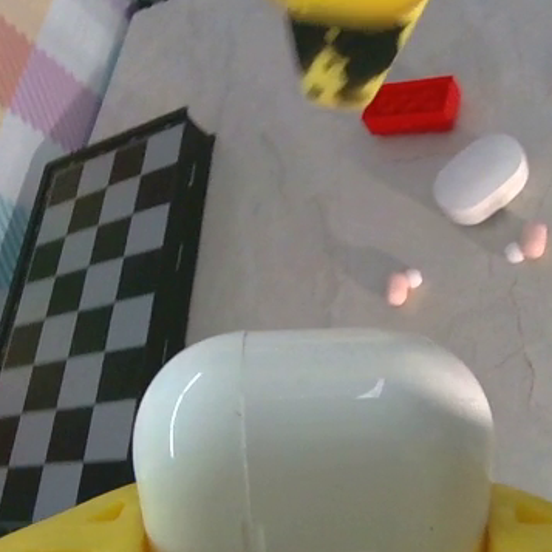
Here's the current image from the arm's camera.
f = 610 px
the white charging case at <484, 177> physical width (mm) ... 58
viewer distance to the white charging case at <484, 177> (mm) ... 364
